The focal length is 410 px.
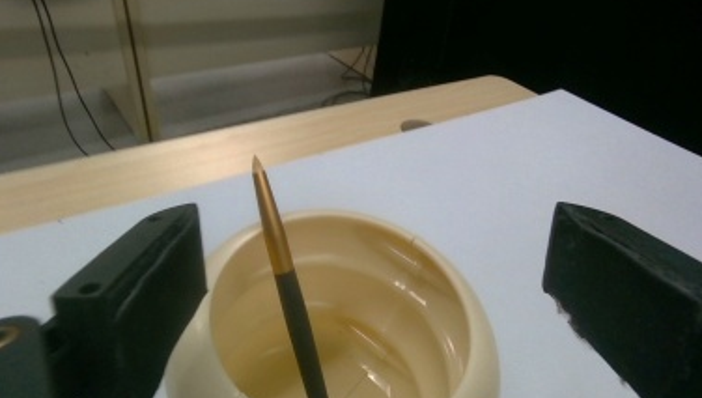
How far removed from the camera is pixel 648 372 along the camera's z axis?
71 millimetres

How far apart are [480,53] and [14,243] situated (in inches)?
52.35

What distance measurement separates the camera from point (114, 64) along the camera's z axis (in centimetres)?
118.6

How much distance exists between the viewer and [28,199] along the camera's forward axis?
28.6cm

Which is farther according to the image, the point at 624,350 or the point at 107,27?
the point at 107,27

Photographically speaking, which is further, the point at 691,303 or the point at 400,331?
the point at 400,331

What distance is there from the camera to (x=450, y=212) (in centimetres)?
32.2

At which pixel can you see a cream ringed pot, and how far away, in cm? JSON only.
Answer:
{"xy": [340, 344], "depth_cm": 19.9}

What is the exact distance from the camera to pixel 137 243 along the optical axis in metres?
0.073

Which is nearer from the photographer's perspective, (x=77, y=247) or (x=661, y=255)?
(x=661, y=255)

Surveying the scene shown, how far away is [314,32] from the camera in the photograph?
161.5cm

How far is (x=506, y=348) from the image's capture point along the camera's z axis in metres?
0.234

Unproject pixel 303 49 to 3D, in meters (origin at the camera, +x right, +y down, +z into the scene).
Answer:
(-0.195, -0.606, 1.632)

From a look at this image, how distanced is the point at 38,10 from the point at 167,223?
1271 mm

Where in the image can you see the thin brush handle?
(284, 288)

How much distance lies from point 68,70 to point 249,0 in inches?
23.94

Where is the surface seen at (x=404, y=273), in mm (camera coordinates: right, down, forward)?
(20, 28, 156)

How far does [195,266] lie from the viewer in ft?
0.288

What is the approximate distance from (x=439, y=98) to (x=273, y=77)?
1.339 meters
